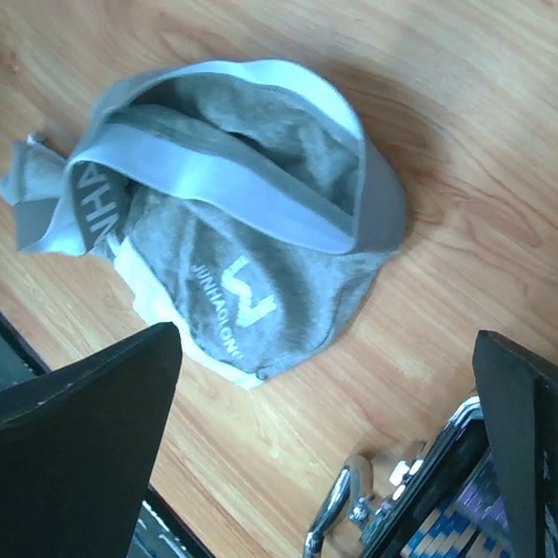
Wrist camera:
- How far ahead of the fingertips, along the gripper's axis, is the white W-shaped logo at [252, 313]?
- Looks like 2.4 inches.
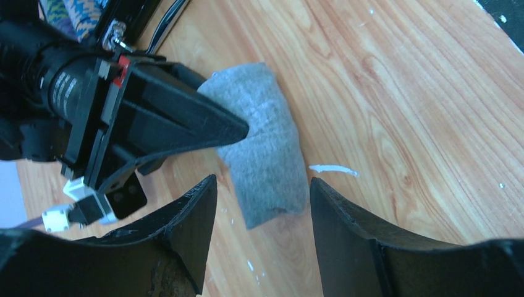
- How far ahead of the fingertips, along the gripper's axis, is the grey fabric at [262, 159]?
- Looks like 0.7 inches.
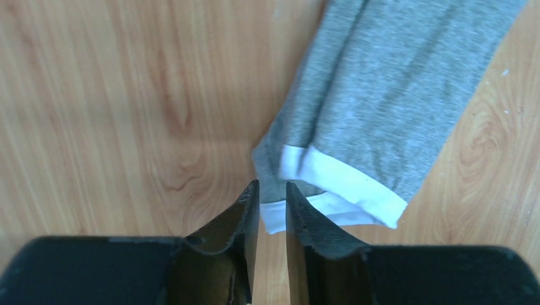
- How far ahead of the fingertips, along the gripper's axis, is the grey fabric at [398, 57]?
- Looks like 1.7 inches.
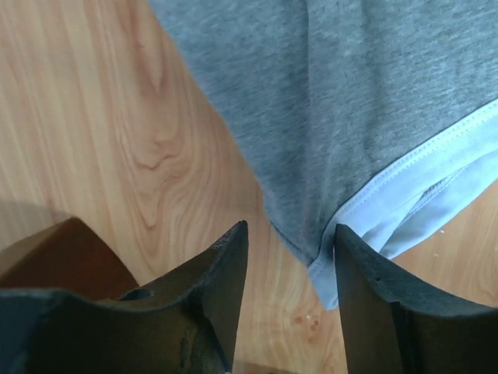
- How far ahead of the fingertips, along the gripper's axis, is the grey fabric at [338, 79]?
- Looks like 1.4 inches.
